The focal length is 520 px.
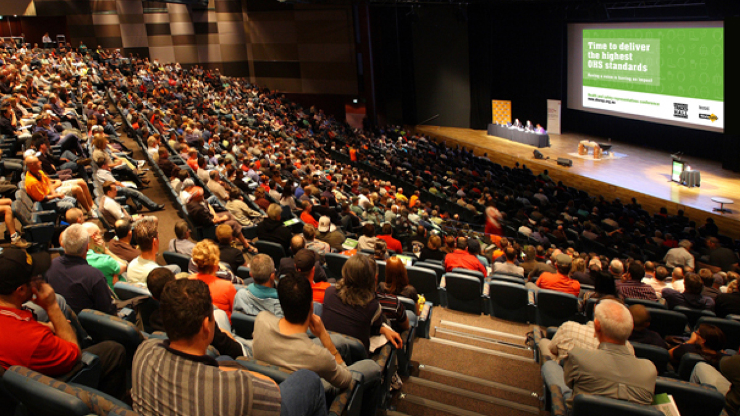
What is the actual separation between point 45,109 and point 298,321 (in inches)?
329

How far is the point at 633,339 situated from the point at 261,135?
12183mm

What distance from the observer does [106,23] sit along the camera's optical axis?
926 inches

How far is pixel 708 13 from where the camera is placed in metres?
11.3

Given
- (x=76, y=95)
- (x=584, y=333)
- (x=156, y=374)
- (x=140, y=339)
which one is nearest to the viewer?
(x=156, y=374)

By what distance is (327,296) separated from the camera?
10.1 feet

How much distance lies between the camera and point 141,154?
988 cm

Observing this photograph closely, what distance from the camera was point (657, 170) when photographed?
14281mm

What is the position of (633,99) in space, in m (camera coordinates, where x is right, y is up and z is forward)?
(8.28, 3.42, 16.25)

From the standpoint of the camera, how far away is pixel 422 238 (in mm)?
7133

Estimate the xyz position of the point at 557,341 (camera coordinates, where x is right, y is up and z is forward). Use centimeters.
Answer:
(121, -86, 332)

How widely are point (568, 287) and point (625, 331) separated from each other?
104 inches

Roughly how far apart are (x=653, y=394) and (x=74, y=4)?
27.3 m

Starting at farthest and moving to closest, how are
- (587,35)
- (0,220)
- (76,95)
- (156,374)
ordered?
(587,35)
(76,95)
(0,220)
(156,374)

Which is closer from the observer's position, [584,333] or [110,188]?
[584,333]

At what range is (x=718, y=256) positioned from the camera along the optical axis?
807cm

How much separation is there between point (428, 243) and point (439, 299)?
116 centimetres

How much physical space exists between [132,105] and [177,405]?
1296 cm

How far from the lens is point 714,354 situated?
3.61 meters

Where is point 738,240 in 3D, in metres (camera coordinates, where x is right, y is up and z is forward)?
(7.00, -0.61, 9.80)

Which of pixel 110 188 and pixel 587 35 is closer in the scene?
pixel 110 188

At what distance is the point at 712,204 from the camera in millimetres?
11430

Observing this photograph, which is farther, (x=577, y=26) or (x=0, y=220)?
(x=577, y=26)
